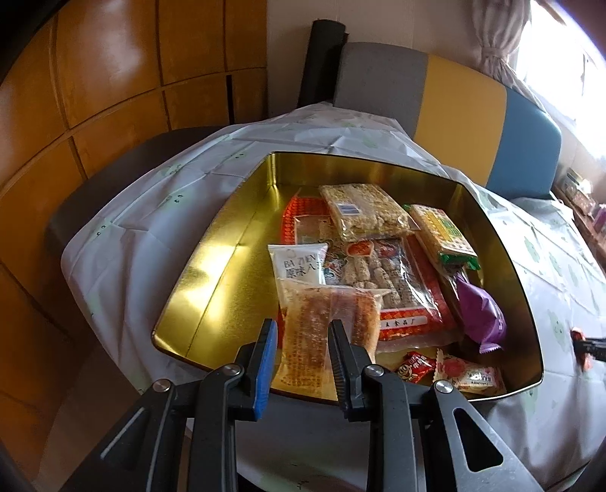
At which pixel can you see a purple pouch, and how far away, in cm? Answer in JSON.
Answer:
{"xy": [481, 314], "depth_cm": 12.8}

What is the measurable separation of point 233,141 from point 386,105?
698mm

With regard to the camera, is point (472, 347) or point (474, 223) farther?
point (474, 223)

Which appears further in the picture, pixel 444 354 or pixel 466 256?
pixel 466 256

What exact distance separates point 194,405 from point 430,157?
0.630 metres

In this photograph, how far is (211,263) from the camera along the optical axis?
0.186m

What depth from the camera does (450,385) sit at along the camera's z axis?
6.2cm

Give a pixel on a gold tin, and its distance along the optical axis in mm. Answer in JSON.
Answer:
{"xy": [212, 288], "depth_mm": 193}

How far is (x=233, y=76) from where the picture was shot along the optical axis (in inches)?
32.65

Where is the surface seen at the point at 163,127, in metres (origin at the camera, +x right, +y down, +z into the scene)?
(-0.513, -0.512, 0.647)

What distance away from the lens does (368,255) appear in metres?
0.202

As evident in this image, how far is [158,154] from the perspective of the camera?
1.506 ft

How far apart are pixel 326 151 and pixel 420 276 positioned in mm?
311

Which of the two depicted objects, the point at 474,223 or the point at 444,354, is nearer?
the point at 444,354

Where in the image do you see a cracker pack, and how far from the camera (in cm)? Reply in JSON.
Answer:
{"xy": [443, 235], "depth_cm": 19.5}

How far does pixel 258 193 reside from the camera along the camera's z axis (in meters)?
0.273

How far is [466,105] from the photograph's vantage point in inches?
23.03

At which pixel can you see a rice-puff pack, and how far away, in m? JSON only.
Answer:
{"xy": [364, 210], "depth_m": 0.216}

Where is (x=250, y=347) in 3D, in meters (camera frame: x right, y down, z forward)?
(-0.021, 0.035, 0.093)

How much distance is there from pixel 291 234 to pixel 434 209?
170mm

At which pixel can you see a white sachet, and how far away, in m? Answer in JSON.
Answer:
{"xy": [299, 265], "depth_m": 0.183}

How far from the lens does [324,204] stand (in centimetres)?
27.2
